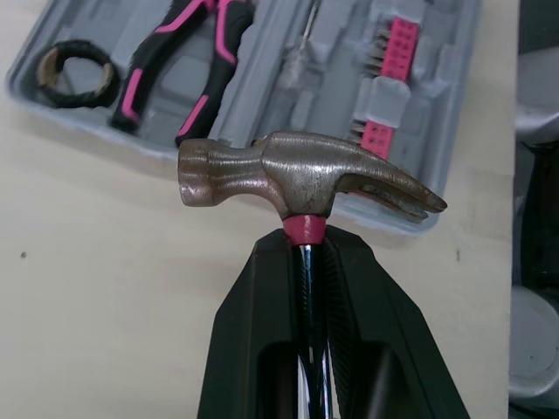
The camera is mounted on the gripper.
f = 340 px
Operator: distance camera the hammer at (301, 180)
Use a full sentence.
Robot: Seen from the camera, the hammer at (301, 180) lies at a depth of 0.092 meters.
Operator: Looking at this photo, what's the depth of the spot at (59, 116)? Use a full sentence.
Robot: The z-distance from the camera to the spot at (59, 116) is 0.185 meters.
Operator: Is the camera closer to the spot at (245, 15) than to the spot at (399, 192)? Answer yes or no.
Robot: no
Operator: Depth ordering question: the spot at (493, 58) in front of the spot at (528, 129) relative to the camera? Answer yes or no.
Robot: yes
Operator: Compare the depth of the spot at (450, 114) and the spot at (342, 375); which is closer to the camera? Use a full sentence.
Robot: Of the spot at (450, 114) and the spot at (342, 375), the camera is closer to the spot at (342, 375).
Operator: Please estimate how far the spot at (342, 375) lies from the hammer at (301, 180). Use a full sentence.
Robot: As the crow flies, the spot at (342, 375) to the hammer at (301, 180) is 0.048 meters.
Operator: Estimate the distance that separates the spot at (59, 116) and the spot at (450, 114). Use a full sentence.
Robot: The distance of the spot at (59, 116) from the spot at (450, 114) is about 0.222 meters.
